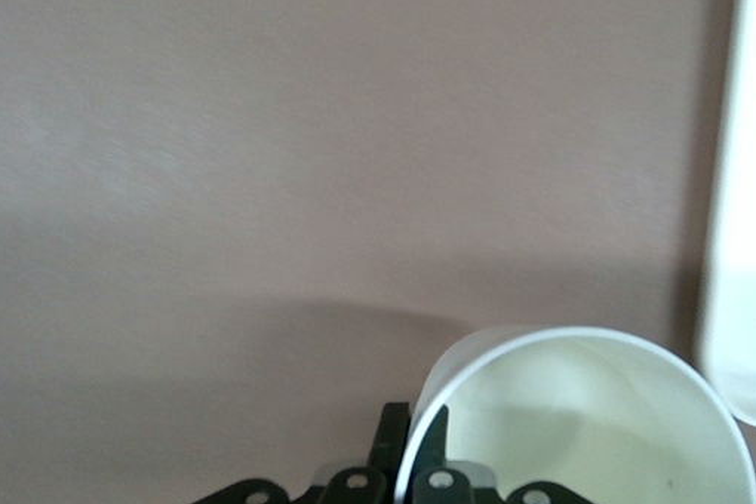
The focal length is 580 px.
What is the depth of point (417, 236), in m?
0.225
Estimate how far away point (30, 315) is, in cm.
20.8
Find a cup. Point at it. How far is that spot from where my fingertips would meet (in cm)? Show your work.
Where the fingertips would meet: at (413, 459), depth ≈ 16.4 cm
Cup: at (590, 409), depth ≈ 18.4 cm
Ahead = object depth - fingertip depth = 18.4 - 16.4 = 2.0 cm
Right of the fingertips ≈ 5.6 cm
Down from the fingertips ≈ -0.8 cm
Distance = √(ahead² + right² + down²) = √(2.0² + 5.6² + (-0.8)²) = 6.0 cm
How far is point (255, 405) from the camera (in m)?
0.220
